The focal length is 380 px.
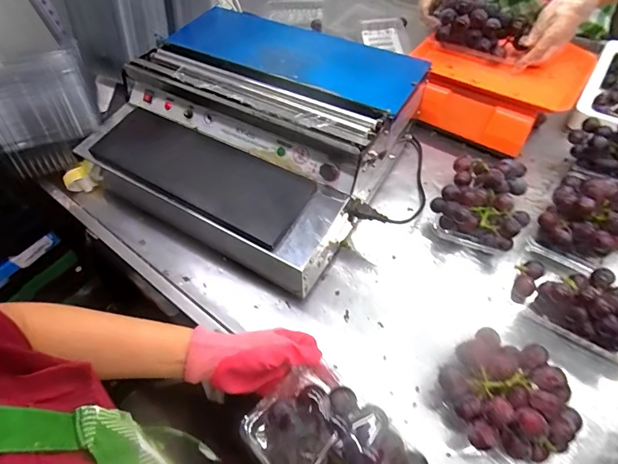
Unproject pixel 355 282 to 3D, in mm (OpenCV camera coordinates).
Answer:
(73, 78, 609)

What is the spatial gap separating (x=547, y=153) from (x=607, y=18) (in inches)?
16.26

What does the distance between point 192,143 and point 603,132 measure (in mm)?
698

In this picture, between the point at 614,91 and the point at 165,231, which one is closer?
the point at 165,231

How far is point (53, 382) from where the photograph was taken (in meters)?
0.20

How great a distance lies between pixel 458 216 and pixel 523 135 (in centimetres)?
24.3

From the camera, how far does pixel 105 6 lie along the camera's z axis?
761 mm

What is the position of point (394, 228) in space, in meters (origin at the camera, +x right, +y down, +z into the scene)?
(0.144, -0.007, 0.660)

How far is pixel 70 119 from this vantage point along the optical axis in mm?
670

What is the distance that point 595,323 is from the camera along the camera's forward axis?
19.93 inches

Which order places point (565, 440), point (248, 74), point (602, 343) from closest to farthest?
1. point (565, 440)
2. point (602, 343)
3. point (248, 74)

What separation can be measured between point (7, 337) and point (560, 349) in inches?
24.96

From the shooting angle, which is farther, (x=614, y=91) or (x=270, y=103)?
(x=614, y=91)

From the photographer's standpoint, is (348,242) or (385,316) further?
(348,242)

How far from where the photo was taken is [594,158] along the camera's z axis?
2.172ft

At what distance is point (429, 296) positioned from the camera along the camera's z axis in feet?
2.00

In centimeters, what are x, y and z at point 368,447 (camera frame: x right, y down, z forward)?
(4.8, 17.3, 31.6)

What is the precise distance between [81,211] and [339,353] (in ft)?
1.79

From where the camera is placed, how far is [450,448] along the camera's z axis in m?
0.48

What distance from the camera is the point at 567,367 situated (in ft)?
1.84

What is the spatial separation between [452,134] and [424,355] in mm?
430

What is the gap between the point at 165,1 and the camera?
806 mm

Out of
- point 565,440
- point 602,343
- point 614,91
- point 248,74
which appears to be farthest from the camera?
point 614,91
